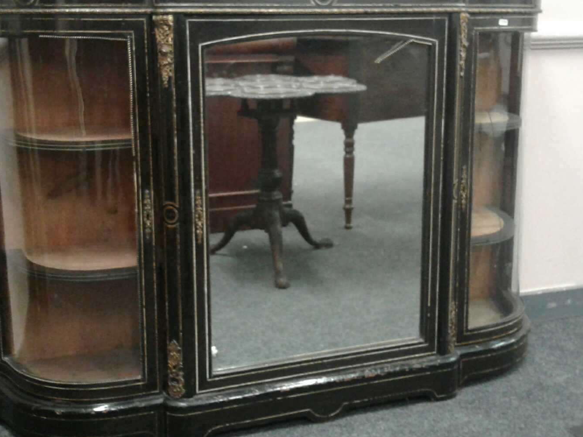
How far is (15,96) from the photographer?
5.20 feet

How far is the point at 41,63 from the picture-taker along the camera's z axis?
1.53 metres

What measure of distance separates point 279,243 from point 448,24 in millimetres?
605

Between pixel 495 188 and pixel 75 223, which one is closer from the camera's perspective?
pixel 75 223

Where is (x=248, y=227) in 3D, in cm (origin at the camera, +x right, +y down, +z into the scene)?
(-9, 2, 167)

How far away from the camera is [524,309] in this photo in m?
2.29

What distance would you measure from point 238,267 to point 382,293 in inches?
14.1

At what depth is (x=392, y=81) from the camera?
5.52ft

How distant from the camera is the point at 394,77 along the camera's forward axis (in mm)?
1683

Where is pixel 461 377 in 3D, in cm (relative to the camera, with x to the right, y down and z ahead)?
(42, 39, 193)

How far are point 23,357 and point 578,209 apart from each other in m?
1.60

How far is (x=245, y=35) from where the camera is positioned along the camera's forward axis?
1.53 metres

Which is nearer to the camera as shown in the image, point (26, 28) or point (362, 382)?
point (26, 28)

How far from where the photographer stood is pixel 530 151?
7.26 feet

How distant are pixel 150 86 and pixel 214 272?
410mm

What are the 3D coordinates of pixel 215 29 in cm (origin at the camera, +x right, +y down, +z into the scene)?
(-15, -37, 150)

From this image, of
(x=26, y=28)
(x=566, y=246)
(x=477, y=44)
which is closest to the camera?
(x=26, y=28)

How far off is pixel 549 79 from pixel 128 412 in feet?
4.66

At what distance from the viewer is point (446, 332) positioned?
1.85 metres

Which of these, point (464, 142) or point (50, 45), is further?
point (464, 142)

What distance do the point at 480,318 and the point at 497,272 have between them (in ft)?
0.44

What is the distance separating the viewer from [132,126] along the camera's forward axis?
60.9 inches

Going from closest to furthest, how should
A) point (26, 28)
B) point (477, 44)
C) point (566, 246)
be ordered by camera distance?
1. point (26, 28)
2. point (477, 44)
3. point (566, 246)
